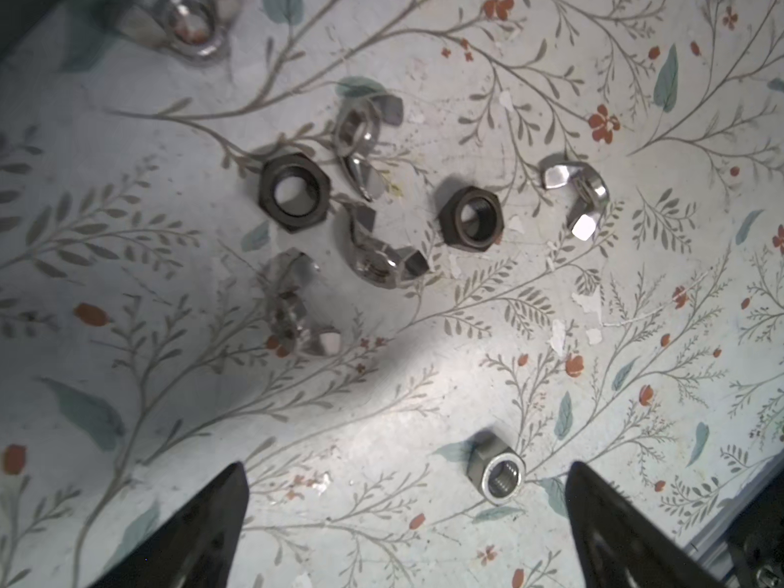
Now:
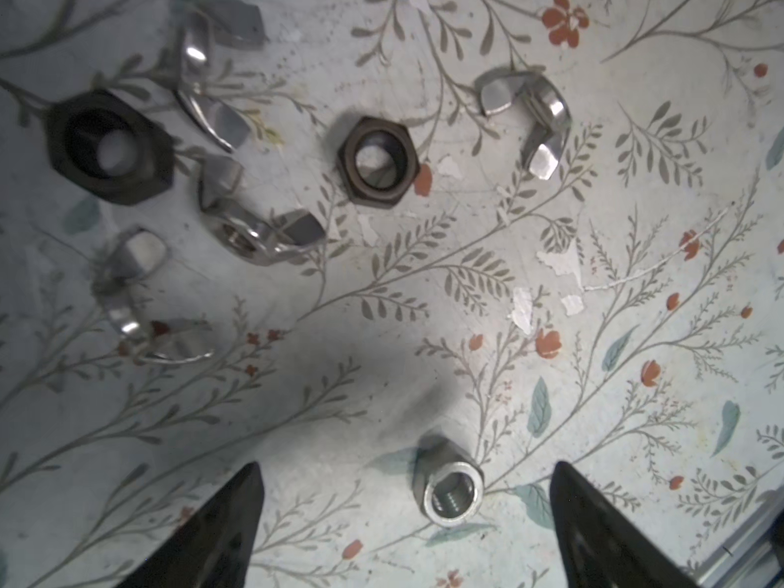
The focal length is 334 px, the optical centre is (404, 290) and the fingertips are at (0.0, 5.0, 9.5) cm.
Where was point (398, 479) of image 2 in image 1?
[456, 465]
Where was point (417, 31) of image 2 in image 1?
[503, 123]
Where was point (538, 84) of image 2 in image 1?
[588, 172]
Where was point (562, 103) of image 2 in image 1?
[604, 188]
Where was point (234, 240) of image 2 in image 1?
[368, 268]
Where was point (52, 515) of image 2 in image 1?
[199, 473]
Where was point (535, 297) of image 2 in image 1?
[568, 328]
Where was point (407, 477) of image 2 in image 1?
[463, 464]
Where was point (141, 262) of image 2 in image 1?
[302, 278]
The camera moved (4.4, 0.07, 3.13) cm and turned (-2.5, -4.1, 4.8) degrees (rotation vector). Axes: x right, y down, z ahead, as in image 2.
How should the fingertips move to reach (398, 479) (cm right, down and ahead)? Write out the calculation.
Same point in image 1: (456, 465)
Lens distortion: small
With the camera's turn undone = (456, 465) rotated by (2.5, 4.1, -4.8) degrees = (493, 443)
Parallax in x = 493 − 398 = 95 px
Pixels from centre = 493 − 404 = 89 px
Depth = (focal length × move right − pixels from centre × move ahead) / parallax = (334 × 4.4 − 89 × 3.13) / 95 = (1469.6 − 278.57) / 95 = 1191.03 / 95 = 12.5 cm
Right of the camera ≈ -0.3 cm
Down from the camera ≈ 6.6 cm
From the fingertips = (right, down, depth) − fingertips = (-0.3, 6.6, 12.5) − (0.0, 5.0, 9.5) = (-0.3, 1.6, 3.0) cm
Between the fingers? no
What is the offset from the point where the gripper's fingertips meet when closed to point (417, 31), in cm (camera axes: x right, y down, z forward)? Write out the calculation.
Same point in image 1: (503, 123)
Lens distortion: small
With the camera's turn undone = (503, 123) rotated by (2.5, 4.1, -4.8) degrees = (517, 91)
Parallax in x = 517 − 417 = 100 px
Pixels from centre = 517 − 404 = 113 px
Depth = (focal length × move right − pixels from centre × move ahead) / parallax = (334 × 4.4 − 113 × 3.13) / 100 = (1469.6 − 353.69) / 100 = 1115.91 / 100 = 11.2 cm
Right of the camera ≈ 0.4 cm
Down from the camera ≈ -8.2 cm
From the fingertips = (right, down, depth) − fingertips = (0.4, -8.2, 11.2) − (0.0, 5.0, 9.5) = (0.4, -13.2, 1.7) cm
Between the fingers? no
